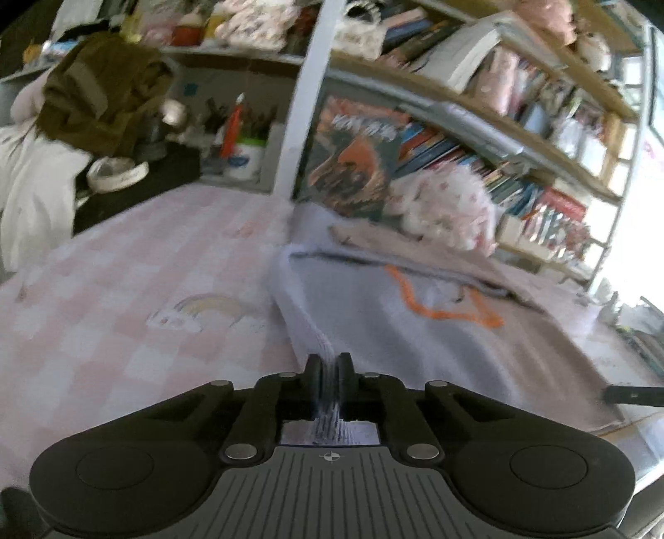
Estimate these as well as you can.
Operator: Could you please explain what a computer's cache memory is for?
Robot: It keeps frequently used data close to the processor so it can be reached faster.
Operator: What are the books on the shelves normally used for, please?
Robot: Reading
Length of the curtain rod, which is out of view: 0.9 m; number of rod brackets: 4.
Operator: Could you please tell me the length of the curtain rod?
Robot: The curtain rod is 0.9 m long.
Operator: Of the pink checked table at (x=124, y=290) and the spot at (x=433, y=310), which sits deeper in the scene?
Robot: the spot at (x=433, y=310)
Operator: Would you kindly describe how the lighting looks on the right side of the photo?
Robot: The right side is very bright and looks washed out.
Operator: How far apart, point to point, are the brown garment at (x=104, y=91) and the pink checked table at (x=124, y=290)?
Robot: approximately 0.389 meters
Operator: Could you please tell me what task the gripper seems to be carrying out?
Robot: It seems to be handling or folding a garment on a table.
